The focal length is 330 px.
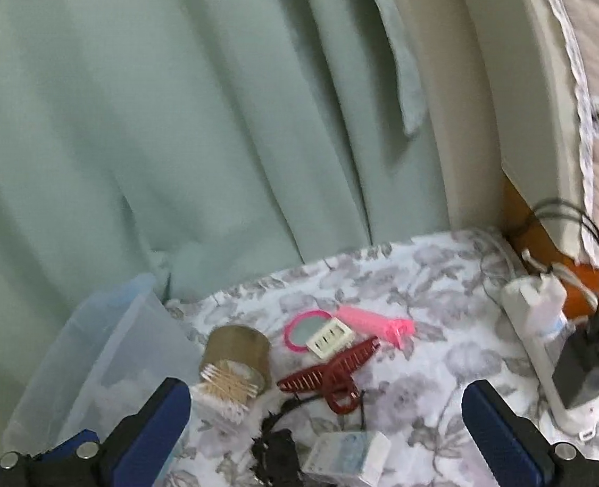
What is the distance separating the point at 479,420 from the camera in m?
0.08

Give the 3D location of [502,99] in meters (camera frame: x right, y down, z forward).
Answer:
(0.222, -0.171, 0.291)

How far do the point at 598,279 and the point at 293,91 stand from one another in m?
0.39

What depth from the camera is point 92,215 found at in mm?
478

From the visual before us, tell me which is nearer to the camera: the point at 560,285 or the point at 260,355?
the point at 560,285

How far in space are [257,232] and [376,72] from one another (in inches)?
11.81

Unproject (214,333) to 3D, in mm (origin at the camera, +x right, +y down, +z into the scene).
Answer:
(-103, 105, 370)

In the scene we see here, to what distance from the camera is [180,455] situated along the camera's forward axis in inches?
12.88

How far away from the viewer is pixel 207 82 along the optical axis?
0.40 meters

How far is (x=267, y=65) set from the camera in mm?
334

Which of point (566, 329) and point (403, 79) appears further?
point (403, 79)

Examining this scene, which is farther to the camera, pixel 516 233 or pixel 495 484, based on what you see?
pixel 516 233

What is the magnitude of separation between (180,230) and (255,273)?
0.488 ft

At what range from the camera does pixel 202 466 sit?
0.997ft

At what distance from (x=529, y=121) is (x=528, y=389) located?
260 millimetres

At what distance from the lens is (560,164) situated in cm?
21.1

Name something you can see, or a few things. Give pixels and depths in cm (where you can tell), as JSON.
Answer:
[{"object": "green curtain", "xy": [131, 122], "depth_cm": 39.0}, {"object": "clear plastic container", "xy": [105, 361]}, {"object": "brown tape roll", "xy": [237, 346], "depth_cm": 34.8}, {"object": "pink mirror", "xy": [309, 329]}, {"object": "cotton-swab box", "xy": [225, 385], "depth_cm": 34.6}, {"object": "small white box", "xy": [348, 450], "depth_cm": 22.7}]

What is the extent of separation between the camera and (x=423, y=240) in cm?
47.8
